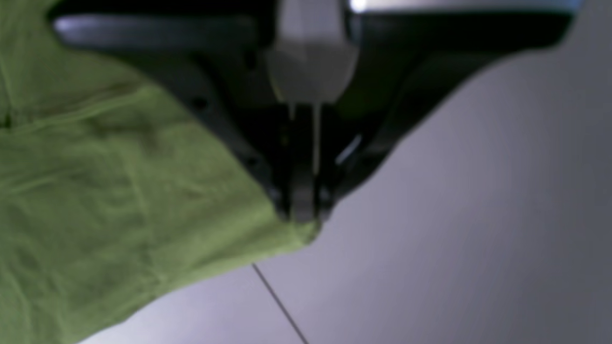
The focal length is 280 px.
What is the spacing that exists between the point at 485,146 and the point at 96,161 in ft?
0.745

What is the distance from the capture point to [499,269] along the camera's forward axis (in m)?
0.169

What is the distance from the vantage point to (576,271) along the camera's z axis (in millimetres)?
167

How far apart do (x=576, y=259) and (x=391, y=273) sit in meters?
0.107

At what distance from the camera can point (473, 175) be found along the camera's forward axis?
0.546ft

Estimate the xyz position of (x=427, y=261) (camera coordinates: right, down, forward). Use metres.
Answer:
(0.074, 0.055, 0.170)

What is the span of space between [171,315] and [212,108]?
0.540 ft

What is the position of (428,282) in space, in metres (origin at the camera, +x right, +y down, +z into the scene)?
(0.074, 0.067, 0.170)

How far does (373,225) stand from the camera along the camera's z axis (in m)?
0.170

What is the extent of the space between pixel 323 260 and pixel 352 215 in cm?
3.3

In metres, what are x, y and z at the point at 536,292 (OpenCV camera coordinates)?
(0.136, 0.071, 0.169)

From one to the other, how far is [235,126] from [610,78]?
0.214 meters

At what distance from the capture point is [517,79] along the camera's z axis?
162 millimetres

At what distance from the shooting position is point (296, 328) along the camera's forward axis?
0.175 m

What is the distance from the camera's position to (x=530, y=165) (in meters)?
0.164

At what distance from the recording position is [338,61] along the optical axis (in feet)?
0.552

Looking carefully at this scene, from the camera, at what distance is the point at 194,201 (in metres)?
0.166

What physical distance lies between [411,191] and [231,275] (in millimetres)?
122
